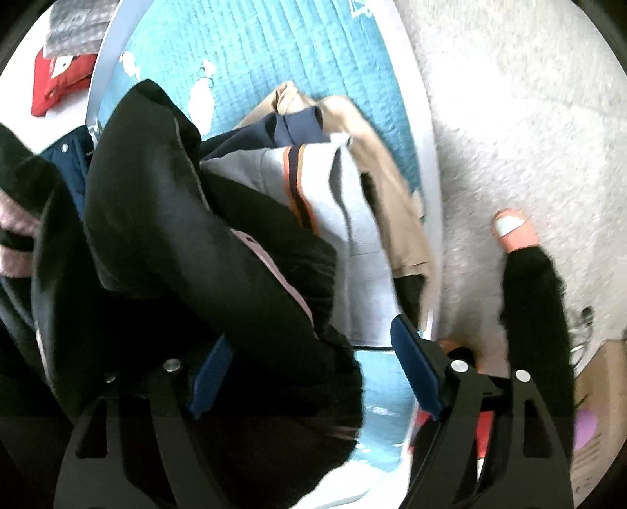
Comparing the spot at pixel [489, 289] and the spot at pixel [475, 342], the smaller distance from the camera belongs to the spot at pixel [489, 289].
Along the camera's viewing axis, the spot at pixel [471, 228] is 20.1 in out.
The estimated depth of the spot at pixel [486, 352] from the camera is 25.6 in.
The spot at pixel [501, 340] is at a depth of 23.4 in.
Going straight from the spot at pixel [482, 357] to the spot at pixel [471, 228] covers 20.3 in.
From the spot at pixel [475, 342] to the spot at pixel [464, 276] it is 11.3 in.
